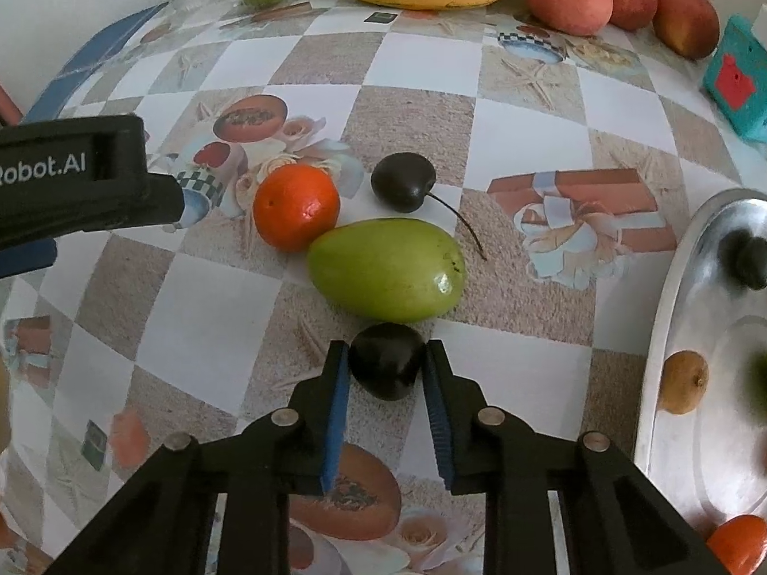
If this photo were mirrored left to right, would the part of the round steel tray at (665,325) end up on the left half? yes
If the photo is revealed on screen with an upward wipe, which of the green oval fruit at (386,268) or the dark cherry at (386,365) shows up first? the dark cherry
